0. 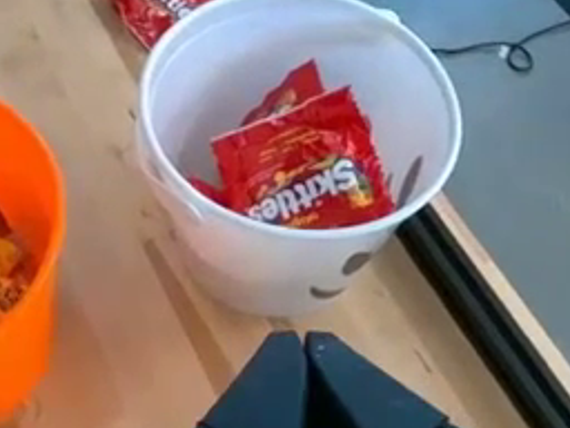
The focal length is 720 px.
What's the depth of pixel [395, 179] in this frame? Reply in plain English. Somewhere near 359 millimeters.
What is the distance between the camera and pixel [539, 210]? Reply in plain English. It's about 1571 millimeters away.
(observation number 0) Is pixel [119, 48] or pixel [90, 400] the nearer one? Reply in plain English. Pixel [90, 400] is closer.
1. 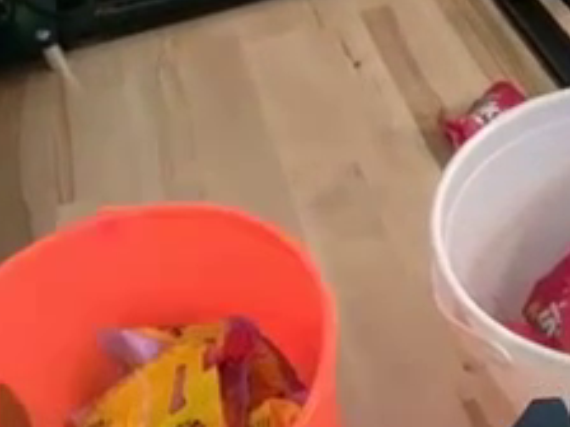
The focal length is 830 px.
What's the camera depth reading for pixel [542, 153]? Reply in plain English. Looks like 341 millimeters.
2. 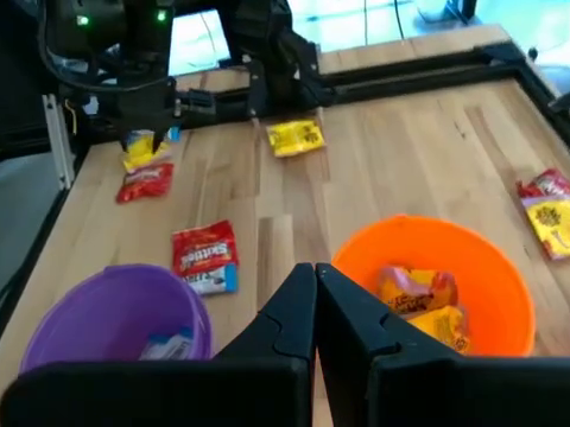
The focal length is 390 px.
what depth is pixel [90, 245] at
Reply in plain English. Estimated at 528 millimeters.
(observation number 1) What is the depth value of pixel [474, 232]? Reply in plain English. Maybe 331 millimeters.
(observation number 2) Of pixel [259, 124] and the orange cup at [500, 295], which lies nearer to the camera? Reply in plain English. The orange cup at [500, 295], I think.
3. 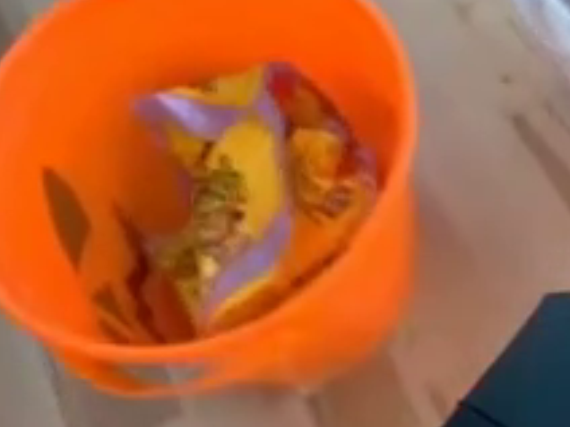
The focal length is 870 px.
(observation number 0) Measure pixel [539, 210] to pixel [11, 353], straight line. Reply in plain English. Looks like 1448 millimeters.
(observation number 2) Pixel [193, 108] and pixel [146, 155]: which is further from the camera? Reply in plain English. Pixel [146, 155] is deeper.
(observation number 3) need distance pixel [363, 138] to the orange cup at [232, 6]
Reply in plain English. Roughly 68 millimeters in a straight line.
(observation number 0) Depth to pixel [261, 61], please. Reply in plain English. Looks like 394 millimeters.
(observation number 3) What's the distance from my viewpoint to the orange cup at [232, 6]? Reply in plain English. Estimated at 333 millimeters.
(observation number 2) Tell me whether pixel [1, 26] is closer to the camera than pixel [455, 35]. yes
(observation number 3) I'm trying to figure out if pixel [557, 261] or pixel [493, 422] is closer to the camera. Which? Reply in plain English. The closer one is pixel [493, 422].
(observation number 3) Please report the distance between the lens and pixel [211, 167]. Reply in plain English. That's 338 millimeters.
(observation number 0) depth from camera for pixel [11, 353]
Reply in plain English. Looks like 277 millimeters.
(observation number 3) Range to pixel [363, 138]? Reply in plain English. Around 340 millimeters.
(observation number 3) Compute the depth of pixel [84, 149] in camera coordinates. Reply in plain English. Estimated at 351 millimeters.
